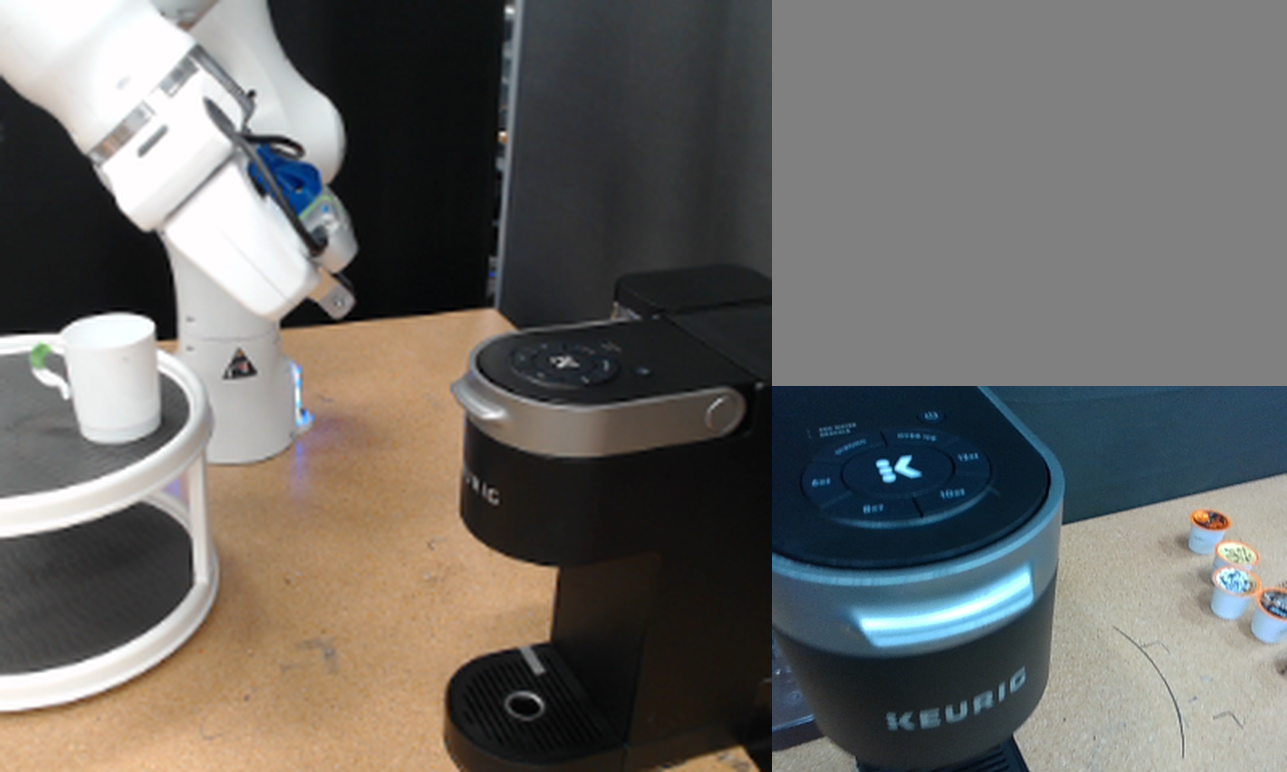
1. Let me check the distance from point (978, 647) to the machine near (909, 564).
roughly 42 millimeters
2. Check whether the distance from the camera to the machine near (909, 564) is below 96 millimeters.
no
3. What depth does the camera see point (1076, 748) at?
roughly 434 millimeters
